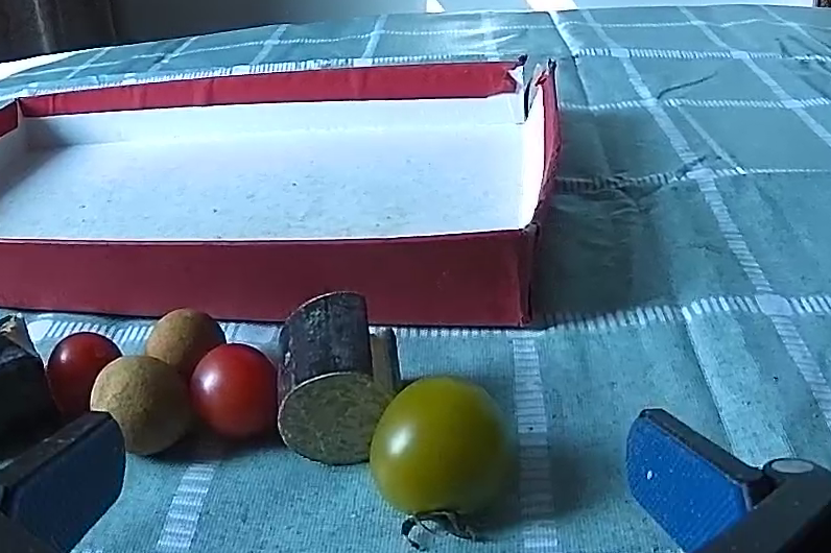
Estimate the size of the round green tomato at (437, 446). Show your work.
Real size ≈ 3.3 cm
Edge pixels: (371, 446), (512, 446)
Size in the image = 512 - 371 = 141 px
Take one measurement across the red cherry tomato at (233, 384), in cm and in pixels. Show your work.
Real size ≈ 2.7 cm
Edge pixels: (233, 343), (233, 438)
Size in the image = 438 - 343 = 95 px
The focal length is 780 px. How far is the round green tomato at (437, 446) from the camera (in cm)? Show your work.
Distance from the camera = focal length · real size / size in the image = 780 · 3.3 / 141 = 18.3 cm
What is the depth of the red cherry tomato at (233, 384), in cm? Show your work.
Distance from the camera = focal length · real size / size in the image = 780 · 2.7 / 95 = 22.2 cm
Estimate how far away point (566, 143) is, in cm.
38.5
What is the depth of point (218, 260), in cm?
25.3
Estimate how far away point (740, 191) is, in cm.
31.7
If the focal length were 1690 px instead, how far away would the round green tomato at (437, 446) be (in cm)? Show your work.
Distance from the camera = focal length · real size / size in the image = 1690 · 3.3 / 141 = 39.6 cm
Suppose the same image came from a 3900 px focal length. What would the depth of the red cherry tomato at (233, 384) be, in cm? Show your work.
Distance from the camera = focal length · real size / size in the image = 3900 · 2.7 / 95 = 110.8 cm
